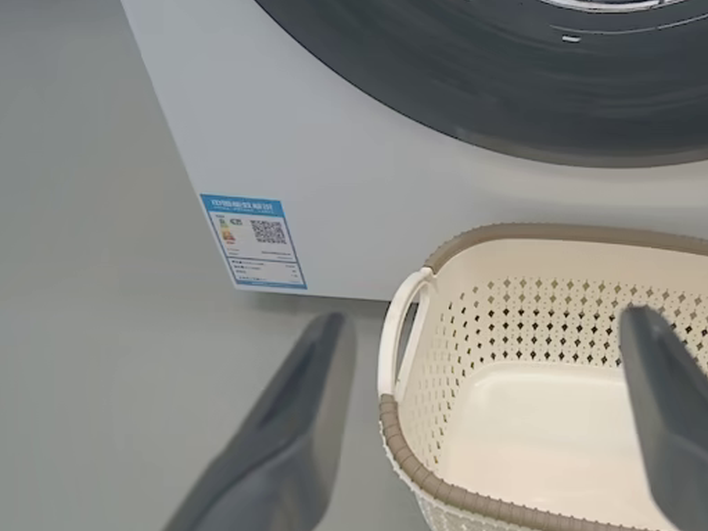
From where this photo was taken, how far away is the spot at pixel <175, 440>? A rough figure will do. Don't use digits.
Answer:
Fifty-three centimetres.
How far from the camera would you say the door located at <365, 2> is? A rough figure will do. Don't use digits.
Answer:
Thirty-four centimetres.
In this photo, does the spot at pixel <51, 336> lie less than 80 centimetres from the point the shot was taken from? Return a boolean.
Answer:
True
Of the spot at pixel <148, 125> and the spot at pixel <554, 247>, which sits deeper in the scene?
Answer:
The spot at pixel <148, 125>.
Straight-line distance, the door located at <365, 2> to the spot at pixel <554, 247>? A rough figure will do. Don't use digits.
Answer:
Twenty centimetres.
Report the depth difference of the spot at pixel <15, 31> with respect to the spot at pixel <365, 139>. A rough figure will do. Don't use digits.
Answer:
Fifty-four centimetres.
